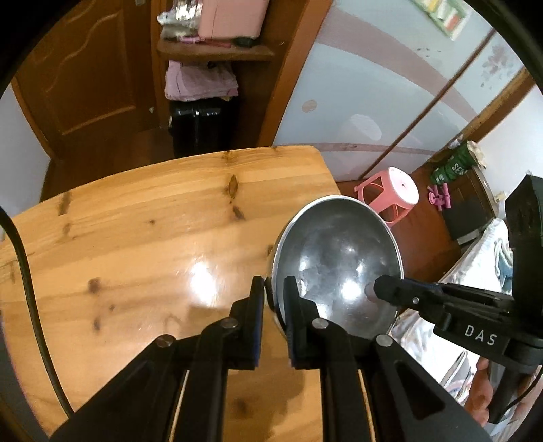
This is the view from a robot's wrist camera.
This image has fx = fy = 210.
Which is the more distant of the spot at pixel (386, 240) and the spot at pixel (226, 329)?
the spot at pixel (386, 240)
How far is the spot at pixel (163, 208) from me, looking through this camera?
0.245 meters
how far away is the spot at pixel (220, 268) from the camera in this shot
0.238 meters
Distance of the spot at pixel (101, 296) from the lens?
0.185 meters
